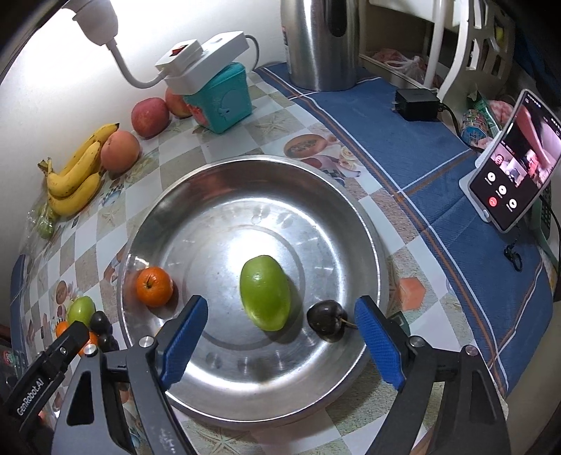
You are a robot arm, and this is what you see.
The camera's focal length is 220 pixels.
For a narrow frame that holds only half the photo, left or right, which half should go in so the part of the steel bowl near (372,231) is excluded?
a) left b) right
a
Would someone who claims the small orange near (154,286) lies right of the image centre be mistaken?
a) yes b) no
a
After turning this image 90 degrees to the right, is the small orange near (154,286) in the top or bottom half?
a) top b) bottom
a
